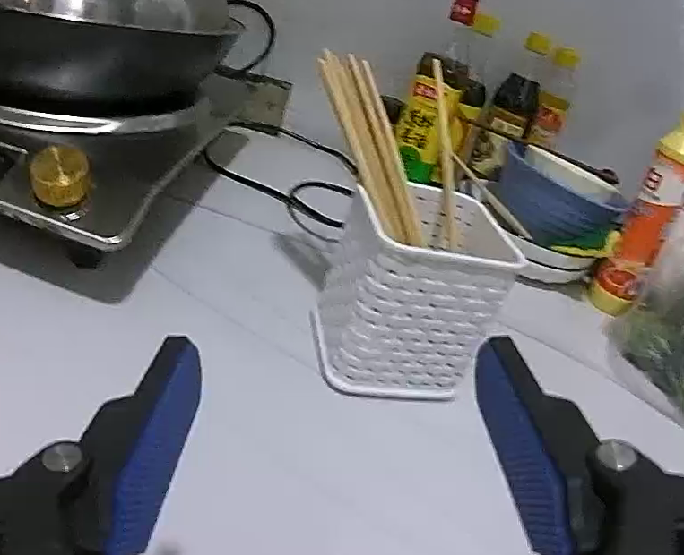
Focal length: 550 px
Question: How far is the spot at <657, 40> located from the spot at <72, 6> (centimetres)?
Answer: 76.6 centimetres

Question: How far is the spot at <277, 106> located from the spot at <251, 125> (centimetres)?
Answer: 4.6 centimetres

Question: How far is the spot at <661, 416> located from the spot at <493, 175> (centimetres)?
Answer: 38.8 centimetres

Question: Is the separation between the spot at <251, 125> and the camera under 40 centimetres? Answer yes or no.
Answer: no

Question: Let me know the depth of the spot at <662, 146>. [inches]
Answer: 19.2 inches

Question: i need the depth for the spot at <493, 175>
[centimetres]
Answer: 69.5 centimetres

